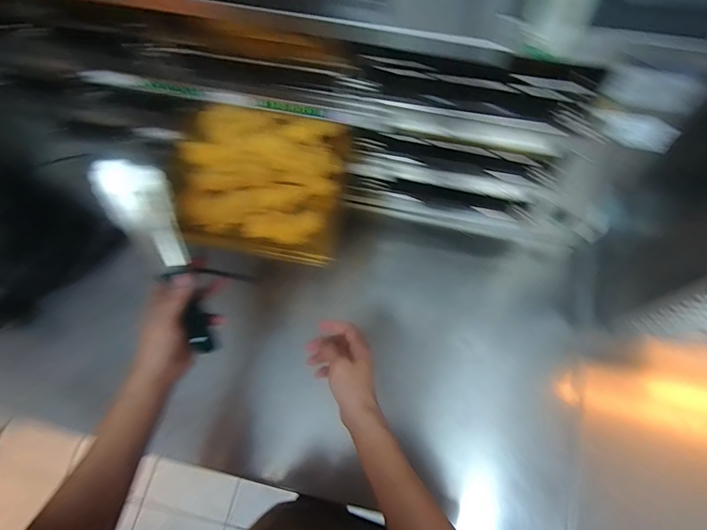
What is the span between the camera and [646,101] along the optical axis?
0.397 metres

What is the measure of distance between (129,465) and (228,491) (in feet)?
3.354

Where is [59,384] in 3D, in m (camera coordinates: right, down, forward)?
(-0.511, 0.211, 0.767)

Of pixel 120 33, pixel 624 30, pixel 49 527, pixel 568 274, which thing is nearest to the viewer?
pixel 624 30

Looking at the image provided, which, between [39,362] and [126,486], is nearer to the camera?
[126,486]

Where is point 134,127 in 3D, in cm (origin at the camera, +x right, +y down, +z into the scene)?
(-36.5, -23.2, 72.2)

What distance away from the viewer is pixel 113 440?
1.515 ft

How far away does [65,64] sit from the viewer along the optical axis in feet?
2.184

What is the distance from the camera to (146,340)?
486mm

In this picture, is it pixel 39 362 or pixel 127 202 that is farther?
pixel 39 362

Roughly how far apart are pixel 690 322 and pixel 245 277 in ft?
2.111

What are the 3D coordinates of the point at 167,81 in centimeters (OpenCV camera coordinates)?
(-25.2, -25.4, 58.6)

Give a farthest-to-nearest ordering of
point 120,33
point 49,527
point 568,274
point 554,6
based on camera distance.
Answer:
1. point 568,274
2. point 120,33
3. point 49,527
4. point 554,6

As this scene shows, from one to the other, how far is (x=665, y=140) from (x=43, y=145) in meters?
1.038

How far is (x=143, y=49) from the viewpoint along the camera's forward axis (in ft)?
1.824

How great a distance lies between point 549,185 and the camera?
0.567 metres

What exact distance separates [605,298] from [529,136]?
0.331m

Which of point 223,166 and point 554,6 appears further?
point 223,166

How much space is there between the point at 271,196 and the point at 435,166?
0.836 feet

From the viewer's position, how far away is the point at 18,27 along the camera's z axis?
1.961 ft

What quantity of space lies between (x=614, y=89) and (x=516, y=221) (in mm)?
326

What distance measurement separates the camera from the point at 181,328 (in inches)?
19.62

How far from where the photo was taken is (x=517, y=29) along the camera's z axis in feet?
1.113
